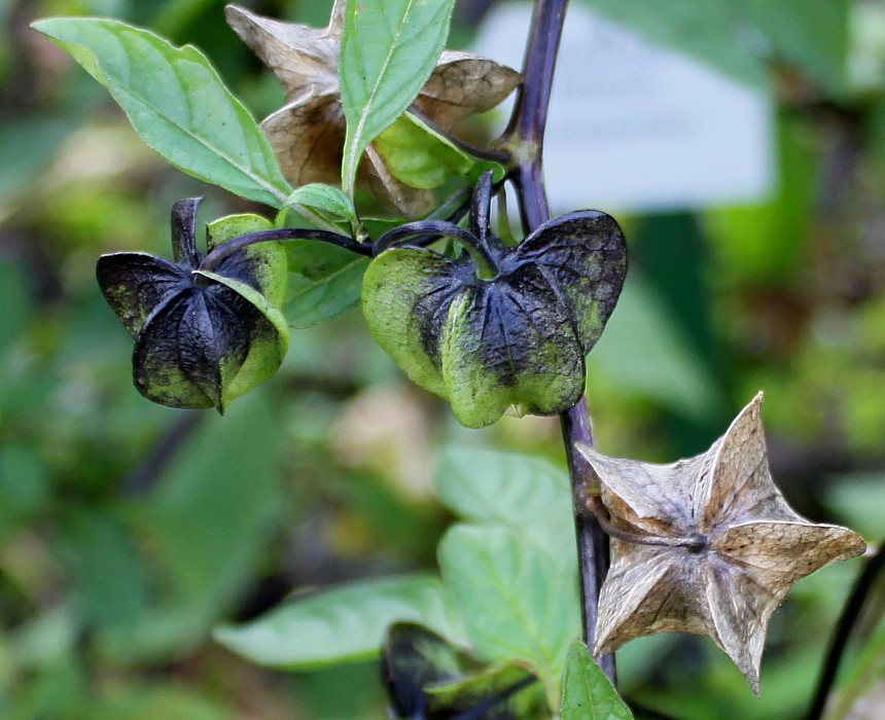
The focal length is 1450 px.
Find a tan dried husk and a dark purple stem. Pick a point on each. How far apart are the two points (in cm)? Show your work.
Tan dried husk: at (728, 558), depth ≈ 17.7 cm
Dark purple stem: at (282, 234), depth ≈ 17.6 cm
Gap in the image plane ≈ 6.7 cm
Depth gap = 17.7 - 17.6 = 0.1 cm
Total distance = √(gap in the image plane² + depth gap²) = √(6.7² + 0.1²) = 6.7 cm
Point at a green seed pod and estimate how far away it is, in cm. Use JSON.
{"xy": [496, 310], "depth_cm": 17.5}
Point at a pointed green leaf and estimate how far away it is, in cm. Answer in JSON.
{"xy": [175, 104], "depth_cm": 18.8}
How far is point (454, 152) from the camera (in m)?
0.194
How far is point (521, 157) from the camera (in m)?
0.196
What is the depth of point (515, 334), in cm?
17.5
